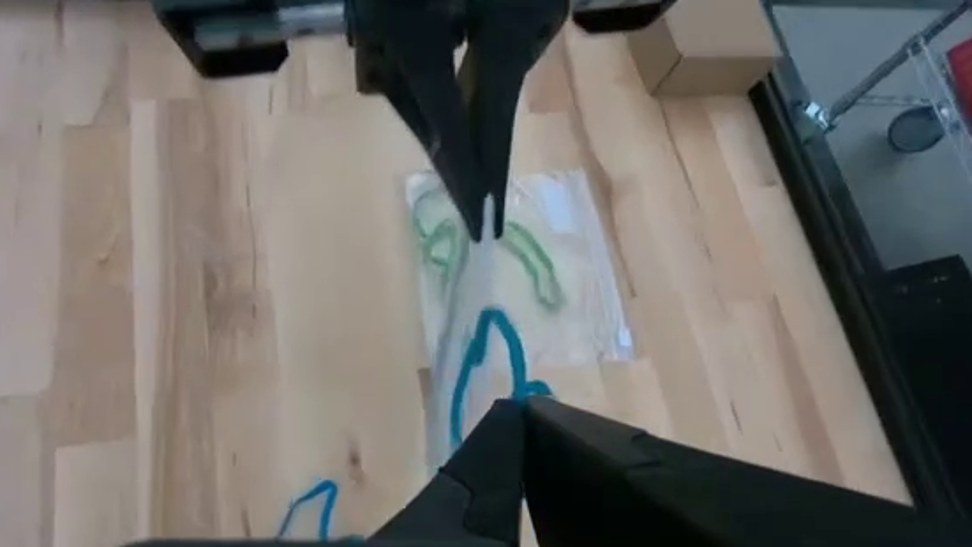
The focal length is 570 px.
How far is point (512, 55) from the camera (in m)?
0.191
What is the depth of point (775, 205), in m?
0.507
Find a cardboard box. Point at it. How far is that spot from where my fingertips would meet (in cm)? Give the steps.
Where the fingertips would meet: at (521, 418), depth ≈ 10.9 cm
Cardboard box: at (706, 52), depth ≈ 48.2 cm
Ahead = object depth − fingertip depth = 48.2 − 10.9 = 37.3 cm
Right of the fingertips ≈ 19.4 cm
Down from the fingertips ≈ -24.7 cm
Distance = √(ahead² + right² + down²) = √(37.3² + 19.4² + (-24.7)²) = 48.8 cm
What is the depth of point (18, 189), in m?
0.380
